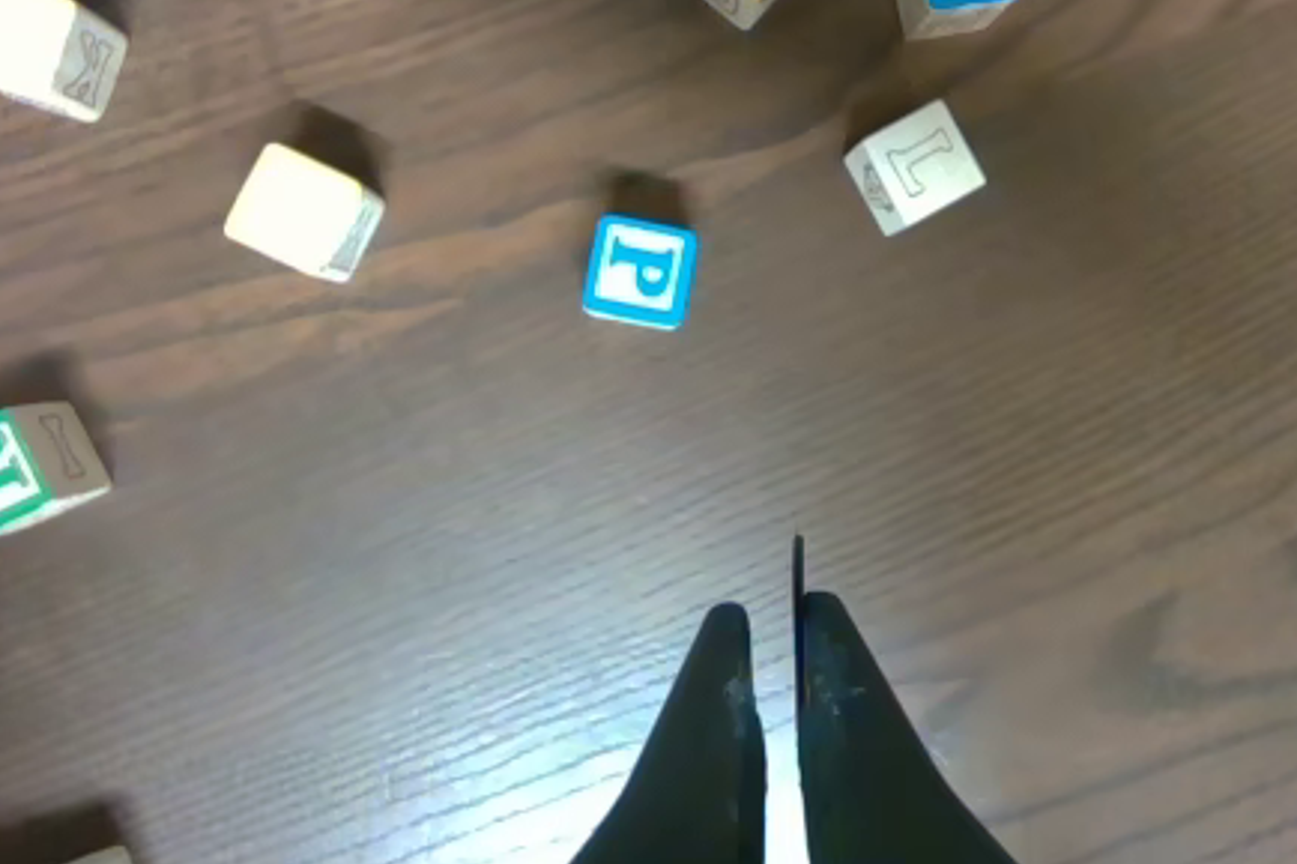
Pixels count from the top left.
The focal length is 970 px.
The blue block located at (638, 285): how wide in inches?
1.2
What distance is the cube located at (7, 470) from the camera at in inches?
10.5
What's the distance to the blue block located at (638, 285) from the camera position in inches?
11.5
